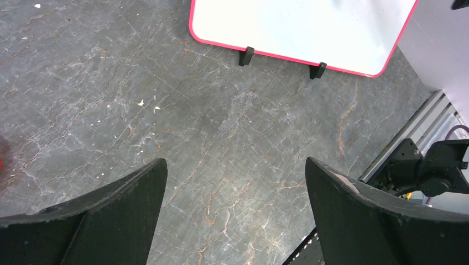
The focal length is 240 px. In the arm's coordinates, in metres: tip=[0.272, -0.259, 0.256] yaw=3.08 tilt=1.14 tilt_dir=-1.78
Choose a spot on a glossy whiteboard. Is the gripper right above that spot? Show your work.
Glossy whiteboard: pixel (339, 32)
Where the gripper would land: (188, 180)
Error right in the image ≈ 0.260 m
Error up in the image ≈ 0.273 m
Image right, in the arm's axes = (cos(yaw), sin(yaw)) = (cos(3.08), sin(3.08)) = (-0.998, 0.062)
Image up, in the arm's axes = (-sin(yaw), cos(yaw)) = (-0.062, -0.998)
Move = error right × image right + error up × image up = 0.260 × (-0.998, 0.062) + 0.273 × (-0.062, -0.998) = (-0.276, -0.256) m
New position = tip + move = (0.272, -0.259) + (-0.276, -0.256) = (-0.004, -0.515) m
Distance to move = √((-0.276)² + (-0.256)²) = 0.376 m
Lined up (within 0.02 m)? 0.376 ≥ 0.02, so no
